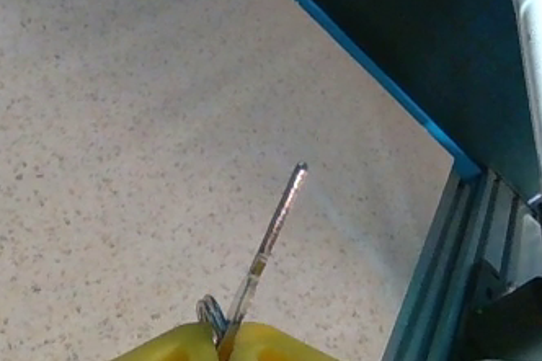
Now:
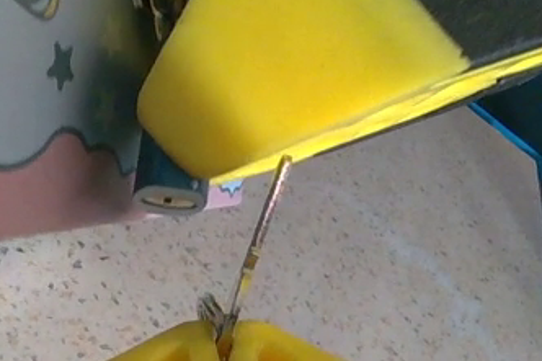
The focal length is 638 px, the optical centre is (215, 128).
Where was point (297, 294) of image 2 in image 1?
[183, 222]
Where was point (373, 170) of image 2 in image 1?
[282, 145]
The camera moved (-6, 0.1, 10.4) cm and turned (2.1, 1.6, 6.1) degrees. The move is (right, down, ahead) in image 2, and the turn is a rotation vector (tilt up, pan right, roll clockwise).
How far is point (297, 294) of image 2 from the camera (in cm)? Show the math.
Match in image 1: (183, 222)
Lens distortion: small
Corrected for the turn = (183, 222) rotated by (-2.1, -1.6, -6.1) degrees = (176, 250)
Shift in x = 176 − 297 = -121 px
Pixels from centre = 176 − 215 = -39 px
Depth = (focal length × move right − pixels from centre × move ahead) ÷ shift = (638 × (-6) − (-39) × 10.4) ÷ (-121) = (-3828 − (-405.6)) ÷ (-121) = -3422.4 ÷ (-121) = 28.3 cm
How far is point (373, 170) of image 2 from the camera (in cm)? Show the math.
Match in image 1: (282, 145)
Lens distortion: small
Corrected for the turn = (282, 145) rotated by (-2.1, -1.6, -6.1) degrees = (267, 162)
Shift in x = 267 − 373 = -106 px
Pixels from centre = 267 − 215 = 52 px
Depth = (focal length × move right − pixels from centre × move ahead) ÷ shift = (638 × (-6) − 52 × 10.4) ÷ (-106) = (-3828 − 540.8) ÷ (-106) = -4368.8 ÷ (-106) = 41.2 cm
